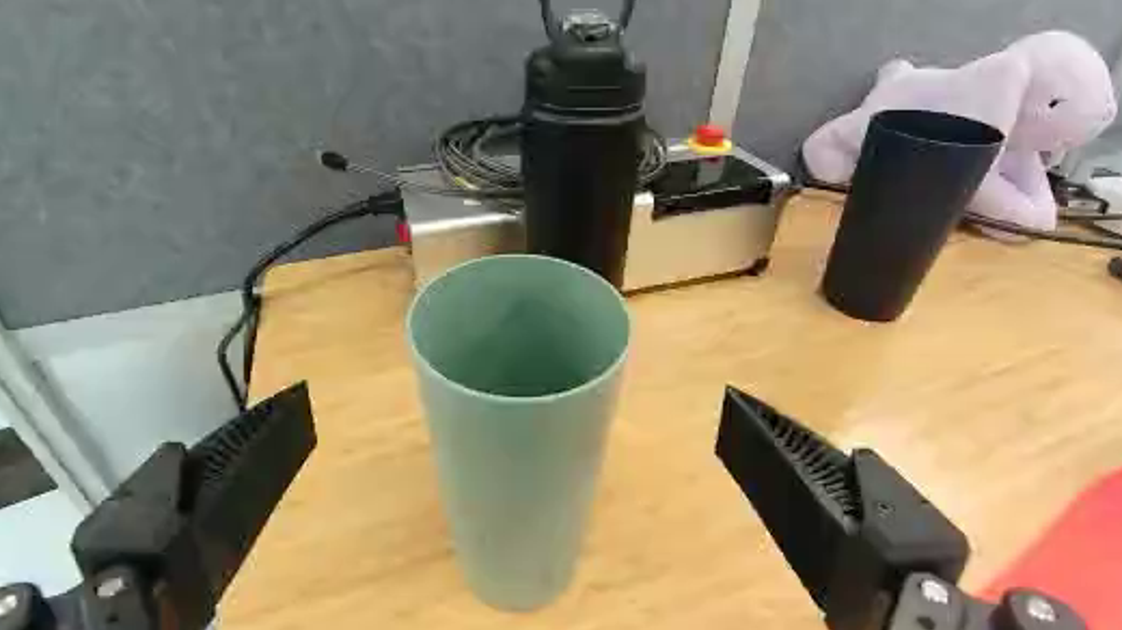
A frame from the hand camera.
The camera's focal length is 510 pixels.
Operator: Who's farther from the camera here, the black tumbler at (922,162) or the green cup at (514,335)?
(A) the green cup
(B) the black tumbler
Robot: B
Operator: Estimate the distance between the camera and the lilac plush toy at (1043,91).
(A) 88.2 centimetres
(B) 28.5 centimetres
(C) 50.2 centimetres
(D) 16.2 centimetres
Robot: C
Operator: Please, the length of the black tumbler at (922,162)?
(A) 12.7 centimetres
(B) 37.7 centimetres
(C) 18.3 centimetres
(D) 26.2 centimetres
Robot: C
